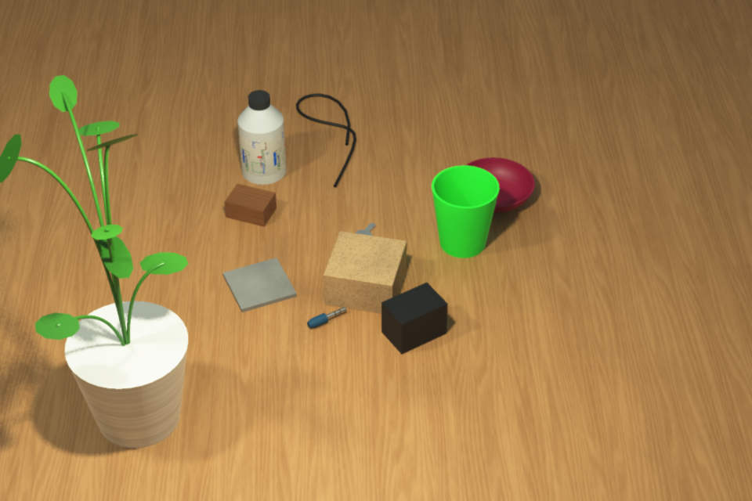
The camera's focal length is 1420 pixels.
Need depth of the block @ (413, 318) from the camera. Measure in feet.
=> Approx. 5.7 ft
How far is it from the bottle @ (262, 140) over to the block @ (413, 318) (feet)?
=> Approx. 1.3 ft
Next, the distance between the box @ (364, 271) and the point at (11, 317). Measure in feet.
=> Approx. 1.5 ft
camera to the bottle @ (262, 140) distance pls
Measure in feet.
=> Approx. 6.4 ft
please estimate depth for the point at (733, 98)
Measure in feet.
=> Approx. 7.1 ft
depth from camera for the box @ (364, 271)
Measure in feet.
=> Approx. 5.9 ft
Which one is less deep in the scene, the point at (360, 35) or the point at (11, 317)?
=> The point at (11, 317)
